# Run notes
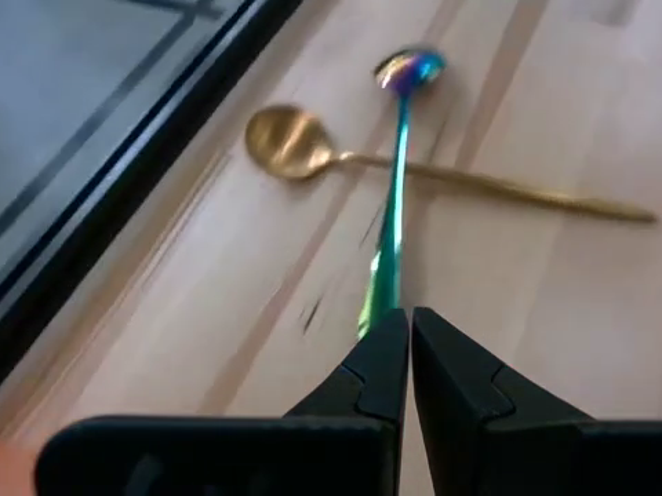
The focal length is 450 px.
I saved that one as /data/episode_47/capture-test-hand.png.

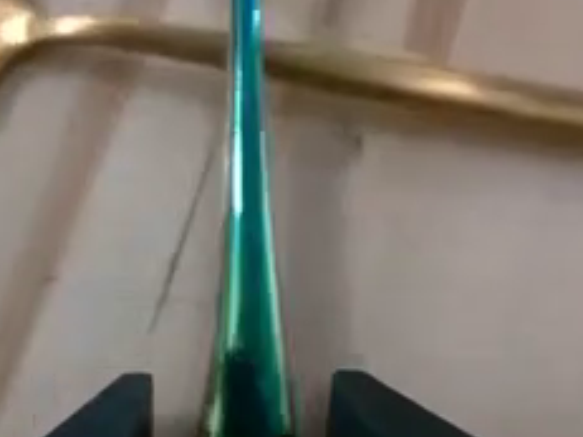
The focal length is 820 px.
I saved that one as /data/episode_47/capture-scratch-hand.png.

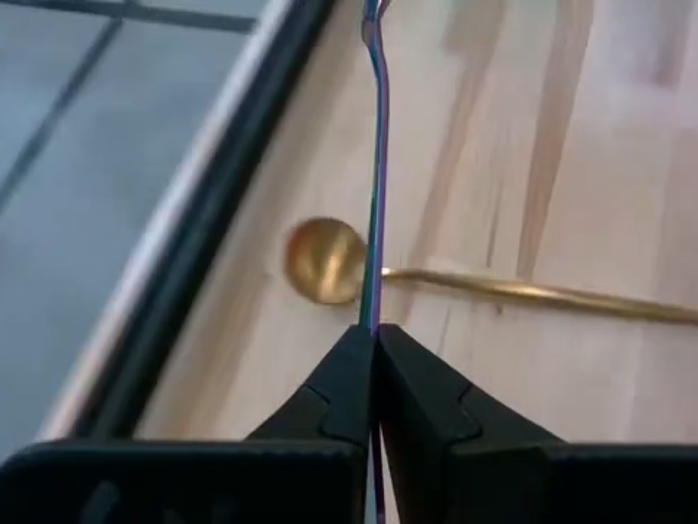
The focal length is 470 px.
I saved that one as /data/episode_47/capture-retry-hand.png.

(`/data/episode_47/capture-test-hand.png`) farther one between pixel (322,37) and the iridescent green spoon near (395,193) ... Pixel (322,37)
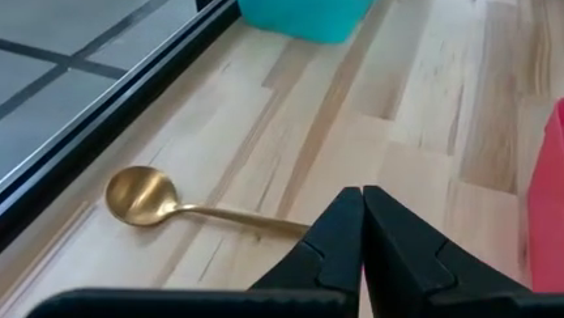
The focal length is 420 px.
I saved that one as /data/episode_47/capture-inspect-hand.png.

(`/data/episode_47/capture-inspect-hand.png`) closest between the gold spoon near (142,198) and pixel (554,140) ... Pixel (554,140)
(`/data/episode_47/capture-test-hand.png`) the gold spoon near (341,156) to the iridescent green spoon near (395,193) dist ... 37 mm
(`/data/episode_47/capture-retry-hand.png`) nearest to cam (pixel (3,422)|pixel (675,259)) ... Pixel (675,259)
